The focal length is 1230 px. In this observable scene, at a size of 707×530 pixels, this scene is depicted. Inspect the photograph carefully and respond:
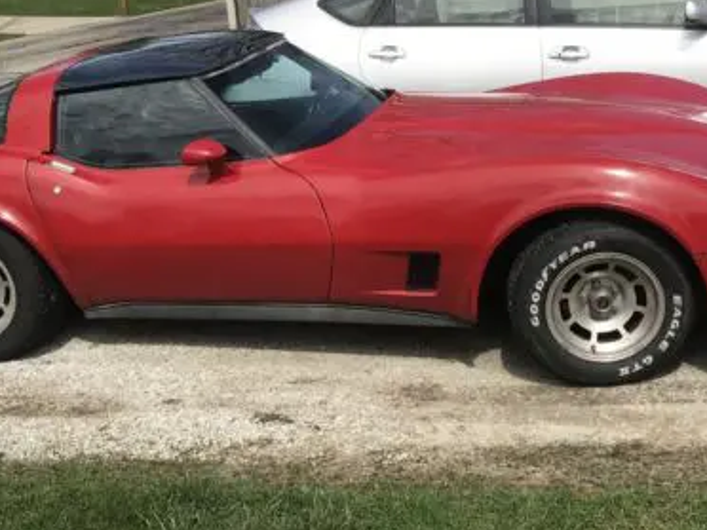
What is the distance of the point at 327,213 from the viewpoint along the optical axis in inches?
185

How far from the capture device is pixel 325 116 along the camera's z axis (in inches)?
205

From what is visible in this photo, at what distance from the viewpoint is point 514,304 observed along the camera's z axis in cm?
453

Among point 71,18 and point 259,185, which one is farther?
point 71,18

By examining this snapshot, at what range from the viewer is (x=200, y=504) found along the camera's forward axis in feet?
12.3

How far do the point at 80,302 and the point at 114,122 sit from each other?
2.55 ft

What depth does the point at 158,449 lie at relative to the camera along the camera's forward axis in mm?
4344

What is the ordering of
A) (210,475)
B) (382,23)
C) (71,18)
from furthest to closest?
(71,18)
(382,23)
(210,475)

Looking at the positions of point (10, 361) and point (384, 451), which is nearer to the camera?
point (384, 451)

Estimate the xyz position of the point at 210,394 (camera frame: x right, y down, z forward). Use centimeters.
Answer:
(-56, 51, 486)

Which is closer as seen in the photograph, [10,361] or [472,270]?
[472,270]

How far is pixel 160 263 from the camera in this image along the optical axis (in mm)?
4975

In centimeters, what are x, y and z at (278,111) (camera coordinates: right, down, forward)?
(-32, -65, 519)

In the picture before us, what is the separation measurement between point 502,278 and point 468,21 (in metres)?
3.16

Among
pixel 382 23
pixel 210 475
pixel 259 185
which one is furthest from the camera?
pixel 382 23

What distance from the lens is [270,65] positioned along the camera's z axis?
5541 mm

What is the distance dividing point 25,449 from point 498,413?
1.70 meters

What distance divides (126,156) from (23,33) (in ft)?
92.9

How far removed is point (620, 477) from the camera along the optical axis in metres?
3.83

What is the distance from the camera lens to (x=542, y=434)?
4224 millimetres

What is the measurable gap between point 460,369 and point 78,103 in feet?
6.47

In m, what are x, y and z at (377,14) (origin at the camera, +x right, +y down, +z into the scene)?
(0.15, -1.56, 7.60)

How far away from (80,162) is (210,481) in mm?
1772
